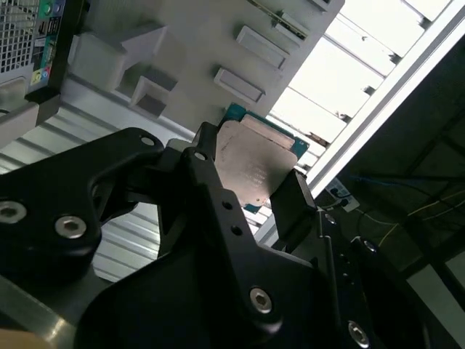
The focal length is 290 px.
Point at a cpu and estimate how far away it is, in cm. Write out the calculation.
Location: (254, 163)
Edges: (218, 133), (281, 183)
Apparent size = √((281 - 218)² + (183 - 133)²) = 80 px
Real size ≈ 4.4 cm
Depth = focal length · real size / apparent size = 290 · 4.4 / 80 = 15.9 cm
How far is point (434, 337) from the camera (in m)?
0.081
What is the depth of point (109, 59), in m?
0.181
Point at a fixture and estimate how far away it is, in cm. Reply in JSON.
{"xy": [196, 43], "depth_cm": 30.2}
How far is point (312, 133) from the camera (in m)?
0.359
